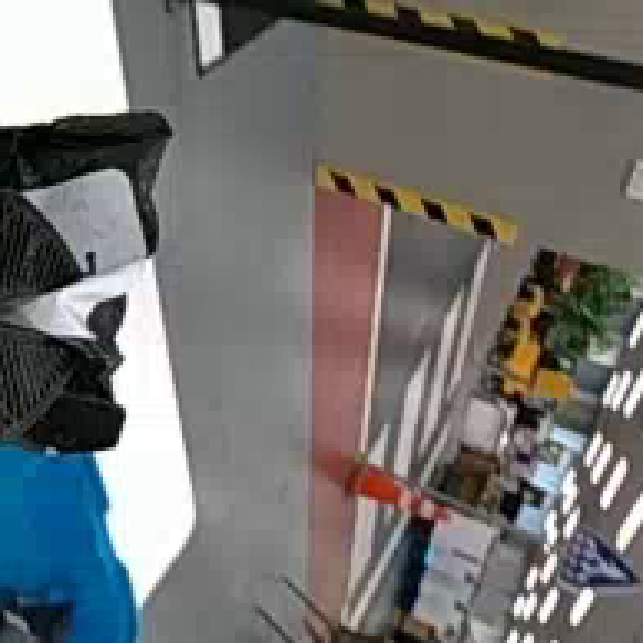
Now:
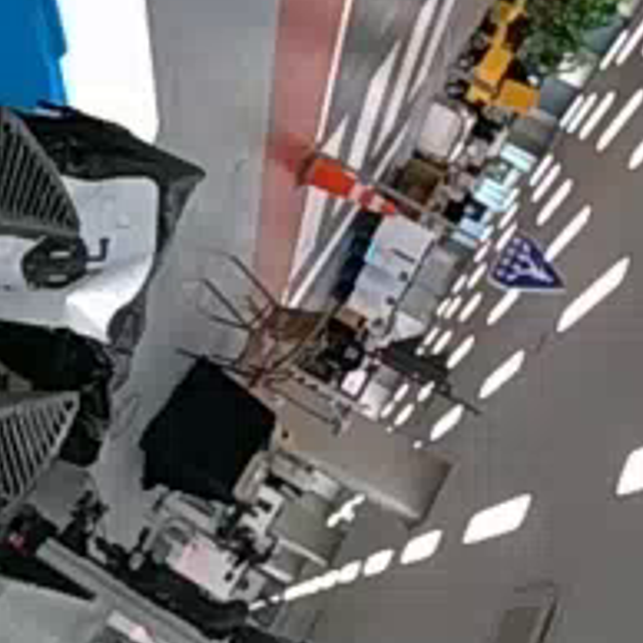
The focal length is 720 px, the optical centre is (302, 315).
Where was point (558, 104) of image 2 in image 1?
[596, 382]
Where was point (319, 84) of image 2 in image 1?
[357, 396]
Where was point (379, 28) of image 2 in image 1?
[412, 333]
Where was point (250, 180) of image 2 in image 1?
[298, 497]
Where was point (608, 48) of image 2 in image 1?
[631, 328]
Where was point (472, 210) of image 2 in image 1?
[531, 496]
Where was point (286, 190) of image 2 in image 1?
[335, 504]
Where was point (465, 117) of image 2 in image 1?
[505, 409]
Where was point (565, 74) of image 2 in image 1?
[595, 356]
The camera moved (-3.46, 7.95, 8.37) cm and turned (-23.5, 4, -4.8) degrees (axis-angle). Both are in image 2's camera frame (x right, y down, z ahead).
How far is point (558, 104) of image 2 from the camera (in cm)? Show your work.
Match in image 1: (596, 382)
Lens distortion: small
With the camera's turn undone = (596, 382) rotated by (23.5, -4, 4.8) degrees = (555, 104)
Shift in x = 555 - 558 = -3 px, too small to triangulate
Estimated depth: about 955.2 cm
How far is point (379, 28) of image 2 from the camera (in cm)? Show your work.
Match in image 1: (412, 333)
Lens distortion: small
With the camera's turn undone = (412, 333) rotated by (23.5, -4, 4.8) degrees = (378, 33)
Shift in y = 33 - 28 = 5 px, too small to triangulate
Estimated depth: about 486.8 cm
